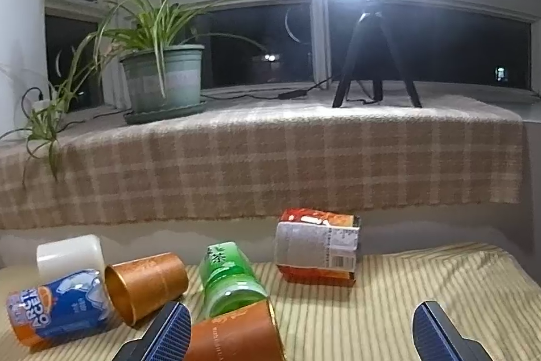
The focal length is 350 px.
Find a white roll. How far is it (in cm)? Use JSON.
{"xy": [60, 259], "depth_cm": 37.9}
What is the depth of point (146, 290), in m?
0.341
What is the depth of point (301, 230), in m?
0.395
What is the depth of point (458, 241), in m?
0.493
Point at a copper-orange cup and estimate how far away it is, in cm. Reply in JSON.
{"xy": [234, 346], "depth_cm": 25.5}
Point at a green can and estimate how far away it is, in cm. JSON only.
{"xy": [231, 287], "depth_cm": 31.0}
